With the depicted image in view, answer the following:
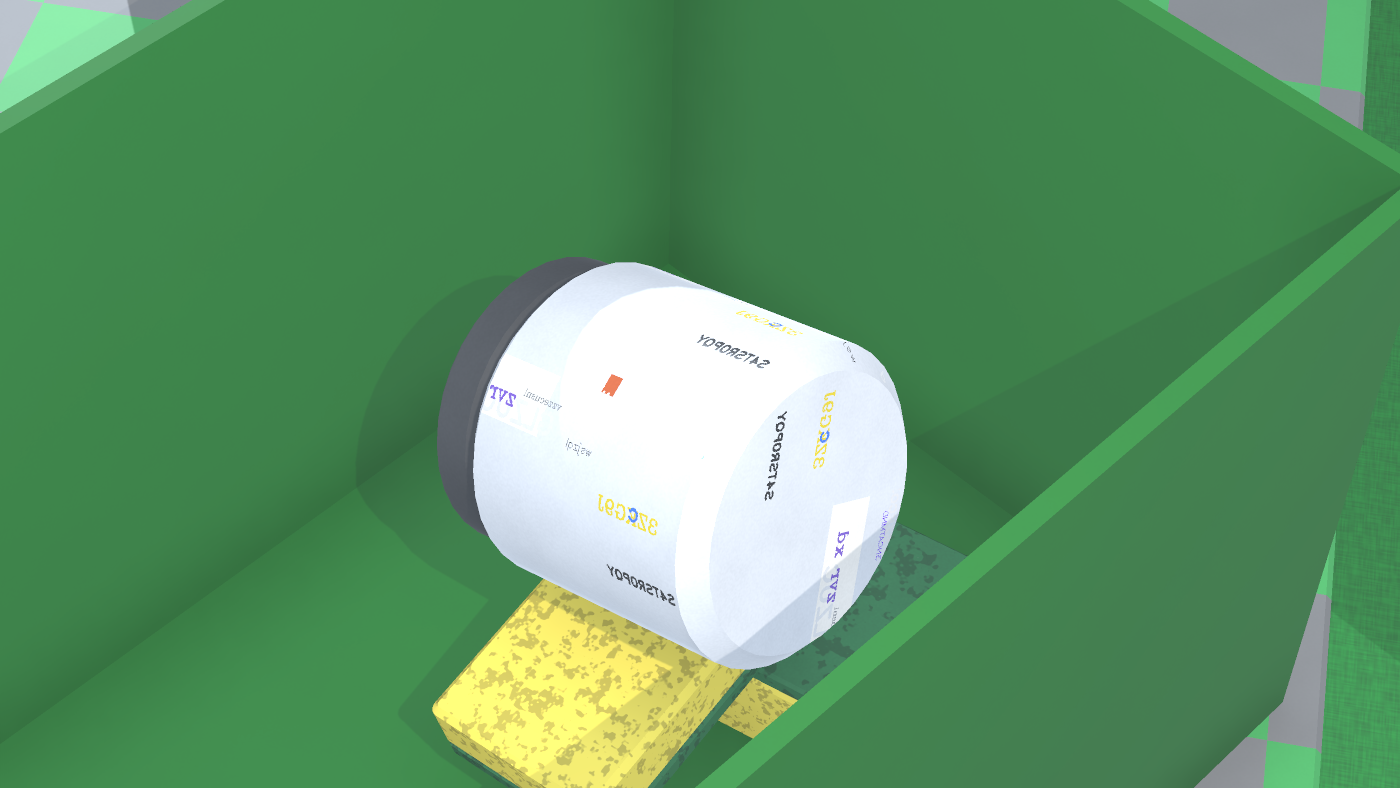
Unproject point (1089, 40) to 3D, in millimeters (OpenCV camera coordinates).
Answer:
(102, -92, 744)

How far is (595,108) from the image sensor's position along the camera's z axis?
2.870 feet

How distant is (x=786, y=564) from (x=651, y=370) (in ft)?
0.201

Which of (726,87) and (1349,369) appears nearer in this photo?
(1349,369)

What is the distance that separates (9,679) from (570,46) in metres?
0.246

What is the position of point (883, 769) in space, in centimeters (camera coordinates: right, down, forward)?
(4.0, 8.3, 62.8)

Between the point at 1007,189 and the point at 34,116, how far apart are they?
0.895ft

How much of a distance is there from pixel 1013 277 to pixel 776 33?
10.2 cm

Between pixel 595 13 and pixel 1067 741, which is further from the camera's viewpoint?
pixel 595 13

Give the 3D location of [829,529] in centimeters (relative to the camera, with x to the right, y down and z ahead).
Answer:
(3.4, 3.5, 73.8)

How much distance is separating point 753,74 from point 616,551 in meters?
0.203

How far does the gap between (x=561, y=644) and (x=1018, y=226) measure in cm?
17.5

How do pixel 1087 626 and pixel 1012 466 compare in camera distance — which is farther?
pixel 1012 466

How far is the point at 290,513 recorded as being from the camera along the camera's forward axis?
0.876 m

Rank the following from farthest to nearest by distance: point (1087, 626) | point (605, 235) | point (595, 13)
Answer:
1. point (605, 235)
2. point (595, 13)
3. point (1087, 626)

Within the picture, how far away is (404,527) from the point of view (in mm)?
886

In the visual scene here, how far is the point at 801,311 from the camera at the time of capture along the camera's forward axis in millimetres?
918

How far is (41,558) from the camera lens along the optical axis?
0.794 meters

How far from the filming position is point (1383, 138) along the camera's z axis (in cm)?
208.2

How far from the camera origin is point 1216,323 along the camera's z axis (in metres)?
0.769

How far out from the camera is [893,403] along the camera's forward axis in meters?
0.742

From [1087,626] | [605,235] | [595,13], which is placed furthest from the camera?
[605,235]

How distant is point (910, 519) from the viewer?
892mm
